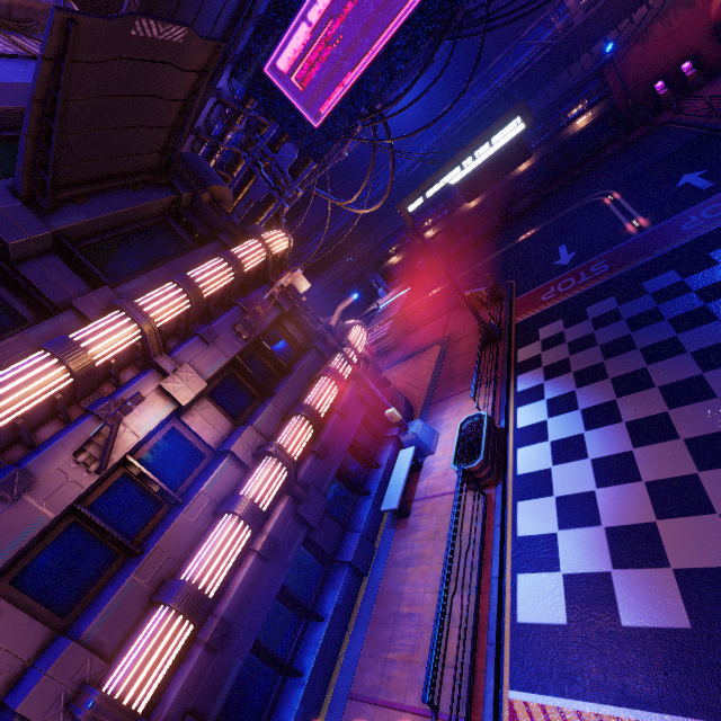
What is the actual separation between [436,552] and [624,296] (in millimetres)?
10898

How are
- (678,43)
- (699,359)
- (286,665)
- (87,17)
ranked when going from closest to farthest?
(87,17) < (286,665) < (699,359) < (678,43)

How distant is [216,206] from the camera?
11.9 m

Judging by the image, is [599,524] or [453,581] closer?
[599,524]

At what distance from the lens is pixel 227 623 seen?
24.6ft

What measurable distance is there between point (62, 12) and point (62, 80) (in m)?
1.05

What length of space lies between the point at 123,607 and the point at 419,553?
6741 millimetres

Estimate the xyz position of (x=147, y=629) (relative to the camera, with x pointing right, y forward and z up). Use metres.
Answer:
(-3.59, 6.07, -4.52)

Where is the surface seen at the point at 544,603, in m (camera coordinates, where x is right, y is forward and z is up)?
(3.59, 7.02, -4.73)

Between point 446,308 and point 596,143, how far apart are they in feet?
58.8

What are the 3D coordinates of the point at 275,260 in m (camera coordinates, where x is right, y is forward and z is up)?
(-3.11, 13.19, 3.65)

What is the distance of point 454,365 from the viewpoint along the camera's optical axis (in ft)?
55.6

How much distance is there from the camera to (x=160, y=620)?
6.14m

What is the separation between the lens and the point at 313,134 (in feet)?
48.4

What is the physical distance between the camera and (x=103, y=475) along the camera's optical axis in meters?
7.08

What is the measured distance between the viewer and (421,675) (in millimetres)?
7297

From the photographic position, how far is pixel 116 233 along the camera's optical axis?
977 cm

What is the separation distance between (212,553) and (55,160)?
8449mm

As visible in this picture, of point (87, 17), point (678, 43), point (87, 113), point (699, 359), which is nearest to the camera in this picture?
point (87, 17)

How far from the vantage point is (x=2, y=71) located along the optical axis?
8766 millimetres

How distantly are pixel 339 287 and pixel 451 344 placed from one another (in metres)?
28.4
